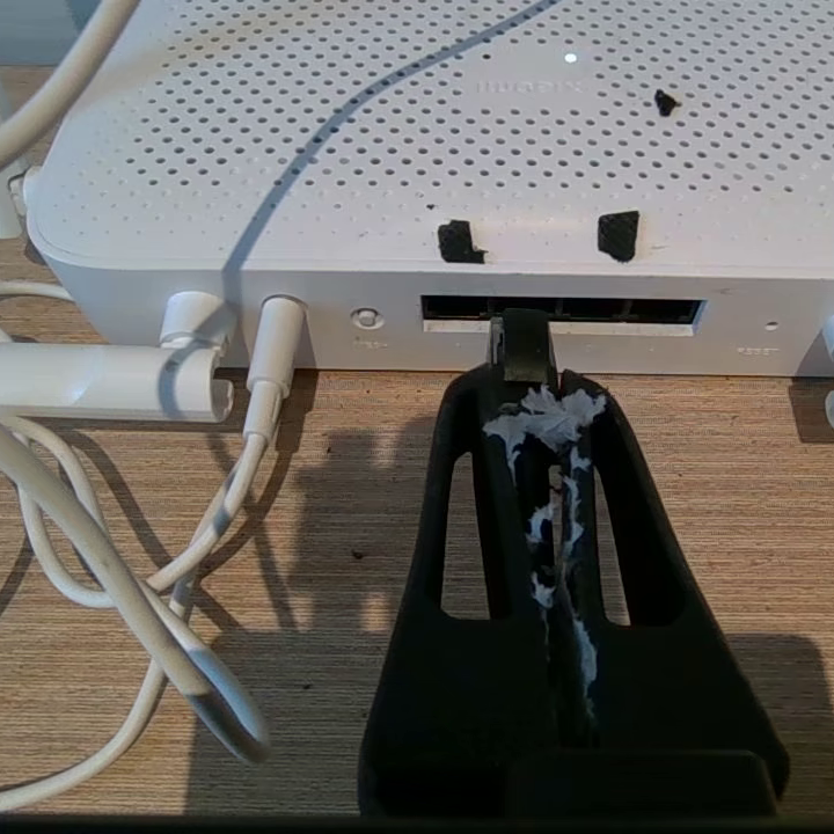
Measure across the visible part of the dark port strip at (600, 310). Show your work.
Real size ≈ 5.6 cm
Edge pixels: (422, 307), (701, 313)
Apparent size = √((701 - 422)² + (313 - 307)²) = 279 px
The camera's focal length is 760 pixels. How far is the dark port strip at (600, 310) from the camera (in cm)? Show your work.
Distance = focal length · real size / apparent size = 760 · 5.6 / 279 = 15.3 cm
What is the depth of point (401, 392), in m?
0.167
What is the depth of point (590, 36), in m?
0.169
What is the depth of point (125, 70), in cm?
16.6
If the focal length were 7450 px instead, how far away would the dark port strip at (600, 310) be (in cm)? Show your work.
Distance = focal length · real size / apparent size = 7450 · 5.6 / 279 = 149.5 cm
